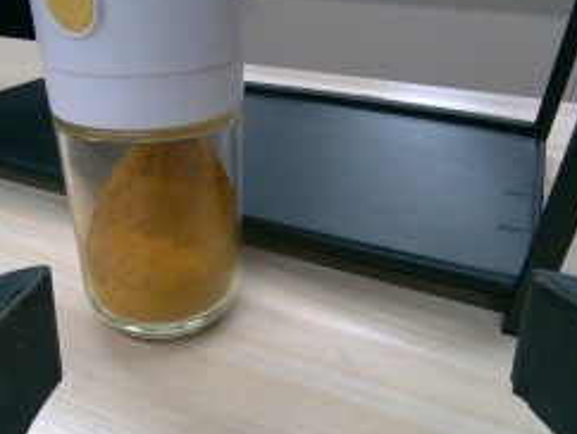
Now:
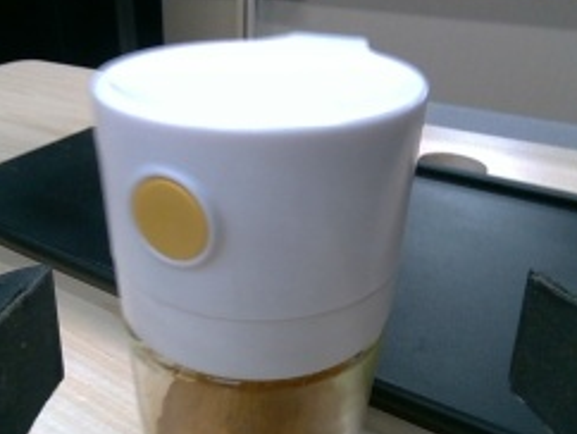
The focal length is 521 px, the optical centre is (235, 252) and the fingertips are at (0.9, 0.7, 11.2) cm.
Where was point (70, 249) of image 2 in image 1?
[20, 156]
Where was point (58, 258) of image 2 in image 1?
[8, 164]
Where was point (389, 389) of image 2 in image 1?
[276, 227]
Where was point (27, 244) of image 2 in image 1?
out of view
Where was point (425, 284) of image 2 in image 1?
[321, 171]
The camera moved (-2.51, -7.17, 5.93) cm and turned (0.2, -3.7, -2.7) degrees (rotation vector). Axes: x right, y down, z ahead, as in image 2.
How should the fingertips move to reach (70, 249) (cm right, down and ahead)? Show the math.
Match in image 1: (20, 156)
Lens distortion: small
With the camera's turn undone = (20, 156) rotated by (-0.2, 3.7, 2.7) degrees = (63, 151)
Disparity in y = 151 - 249 = -98 px
Pixels from centre = 151 - 252 = -101 px
Depth = (focal length * move down - pixels from centre * move ahead) / disparity = (521 * (-7.17) - (-101) * 5.93) / (-98) = (-3735.57 - (-598.93)) / (-98) = -3136.64 / (-98) = 32.0 cm
Right of the camera = (x - centre x) * depth / focal length = (70 - 235) * 32.0 / 521 = -10.1 cm
Down from the camera = (y - centre y) * depth / focal length = (249 - 252) * 32.0 / 521 = -0.2 cm
Offset = (right, down, depth) - fingertips = (-10.1, -0.2, 32.0) - (0.9, 0.7, 11.2) = (-11.0, -0.9, 20.8) cm
Between the fingers? no
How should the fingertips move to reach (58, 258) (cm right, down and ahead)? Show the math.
Match in image 1: (8, 164)
Lens distortion: small
With the camera's turn undone = (8, 164) rotated by (-0.2, 3.7, 2.7) degrees = (51, 159)
Disparity in y = 159 - 258 = -99 px
Pixels from centre = 159 - 252 = -93 px
Depth = (focal length * move down - pixels from centre * move ahead) / disparity = (521 * (-7.17) - (-93) * 5.93) / (-99) = (-3735.57 - (-551.49)) / (-99) = -3184.08 / (-99) = 32.2 cm
Right of the camera = (x - centre x) * depth / focal length = (58 - 235) * 32.2 / 521 = -10.9 cm
Down from the camera = (y - centre y) * depth / focal length = (258 - 252) * 32.2 / 521 = 0.4 cm
Offset = (right, down, depth) - fingertips = (-10.9, 0.4, 32.2) - (0.9, 0.7, 11.2) = (-11.8, -0.3, 21.0) cm
Between the fingers? no
